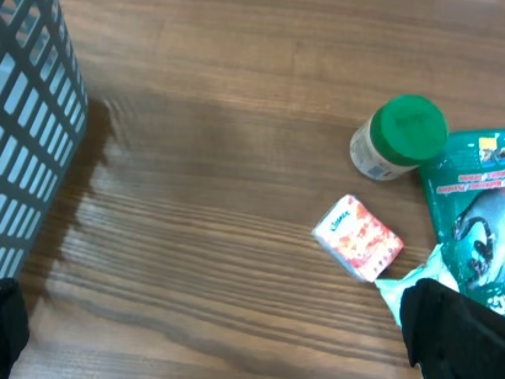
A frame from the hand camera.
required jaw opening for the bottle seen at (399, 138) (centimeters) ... 6.5
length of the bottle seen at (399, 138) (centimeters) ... 9.8
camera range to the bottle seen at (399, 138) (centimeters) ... 36.7
